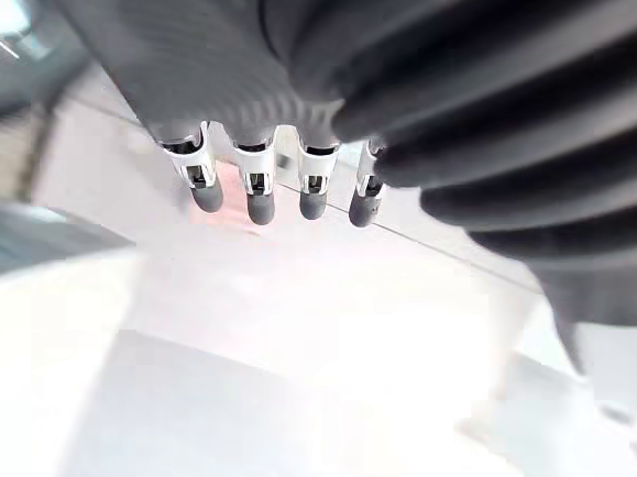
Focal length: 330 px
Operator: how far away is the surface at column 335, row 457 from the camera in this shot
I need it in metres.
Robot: Maybe 0.889 m.
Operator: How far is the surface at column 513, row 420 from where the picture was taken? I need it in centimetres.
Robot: Depth: 115.6 cm.
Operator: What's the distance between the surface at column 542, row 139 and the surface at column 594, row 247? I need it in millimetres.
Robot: Just about 25 mm.
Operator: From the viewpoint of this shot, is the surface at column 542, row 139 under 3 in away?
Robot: Yes.
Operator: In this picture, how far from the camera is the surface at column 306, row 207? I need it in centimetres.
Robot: Its depth is about 21.0 cm.
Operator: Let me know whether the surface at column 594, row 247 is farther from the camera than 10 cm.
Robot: No.
